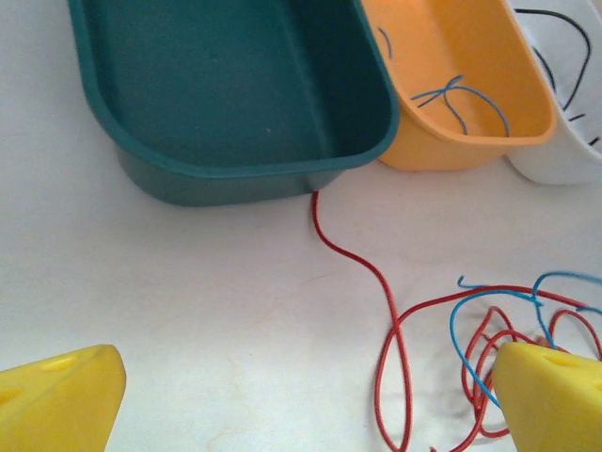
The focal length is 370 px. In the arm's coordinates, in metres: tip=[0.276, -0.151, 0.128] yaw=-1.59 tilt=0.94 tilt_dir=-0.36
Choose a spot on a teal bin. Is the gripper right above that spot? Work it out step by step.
Teal bin: at (229, 101)
Going straight down, the gripper lands at: (216, 377)
Error right in the image ≈ -0.008 m (measured parallel to the ground, though from here the point appears right of the landing spot)
Error up in the image ≈ 0.173 m
Image right, in the arm's axes = (cos(yaw), sin(yaw)) = (cos(-1.59), sin(-1.59)) = (-0.019, -1.000)
Image up, in the arm's axes = (-sin(yaw), cos(yaw)) = (1.000, -0.019)
Move = error right × image right + error up × image up = -0.008 × (-0.019, -1.000) + 0.173 × (1.000, -0.019) = (0.173, 0.005) m
Target = tip + move = (0.276, -0.151) + (0.173, 0.005) = (0.449, -0.146) m
Distance to move = √(0.173² + 0.005²) = 0.173 m
Lined up (within 0.02 m)? 0.173 ≥ 0.02, so no
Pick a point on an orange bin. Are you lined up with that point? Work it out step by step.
Orange bin: at (434, 41)
Going straight down, the gripper lands at: (216, 377)
Error right in the image ≈ 0.186 m
Error up in the image ≈ 0.311 m
Image right, in the arm's axes = (cos(yaw), sin(yaw)) = (cos(-1.59), sin(-1.59)) = (-0.019, -1.000)
Image up, in the arm's axes = (-sin(yaw), cos(yaw)) = (1.000, -0.019)
Move = error right × image right + error up × image up = 0.186 × (-0.019, -1.000) + 0.311 × (1.000, -0.019) = (0.307, -0.192) m
Target = tip + move = (0.276, -0.151) + (0.307, -0.192) = (0.583, -0.343) m
Distance to move = √(0.307² + (-0.192)²) = 0.362 m
Lined up (within 0.02 m)? 0.362 ≥ 0.02, so no
